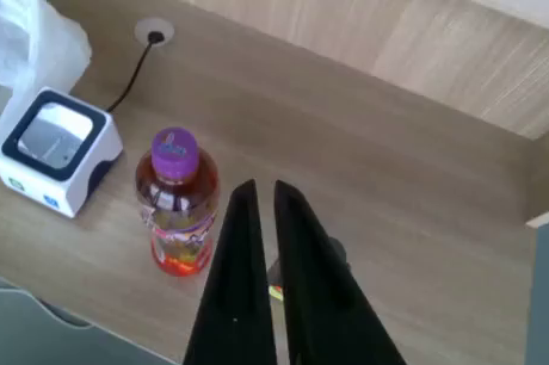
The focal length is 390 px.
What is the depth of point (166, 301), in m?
0.43
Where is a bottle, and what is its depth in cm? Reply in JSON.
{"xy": [176, 177], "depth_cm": 25.8}
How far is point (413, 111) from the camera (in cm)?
57.0
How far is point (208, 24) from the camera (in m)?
0.59
